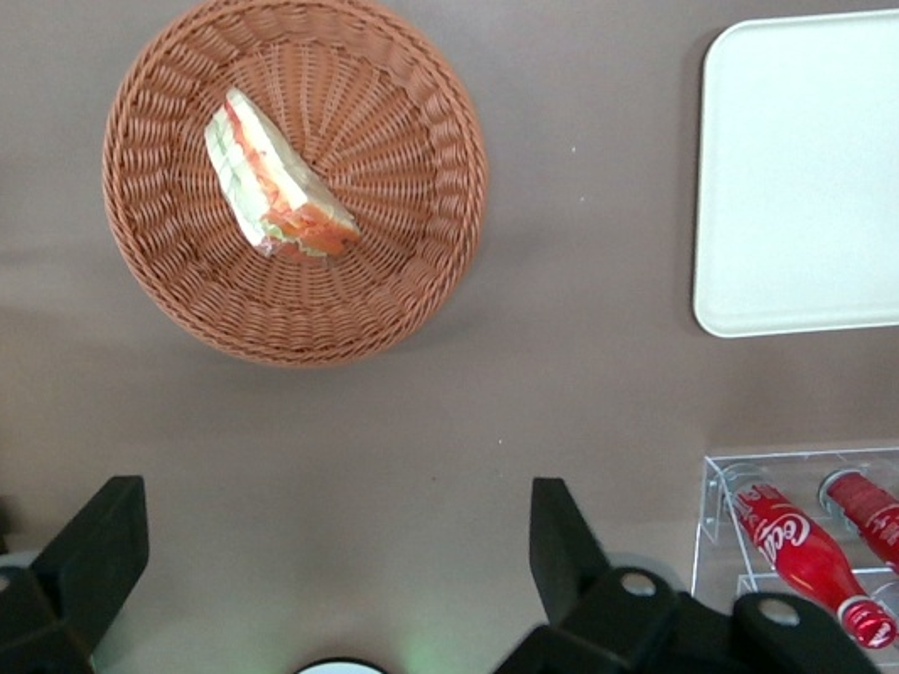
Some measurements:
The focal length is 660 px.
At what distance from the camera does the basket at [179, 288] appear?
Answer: 53.1 cm
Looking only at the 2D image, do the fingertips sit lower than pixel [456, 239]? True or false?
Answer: true
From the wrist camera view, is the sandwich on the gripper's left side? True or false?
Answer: true
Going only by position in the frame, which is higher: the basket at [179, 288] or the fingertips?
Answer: the basket at [179, 288]
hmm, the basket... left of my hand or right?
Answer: left
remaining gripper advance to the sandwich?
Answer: 29.4 cm
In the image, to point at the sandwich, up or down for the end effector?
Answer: up
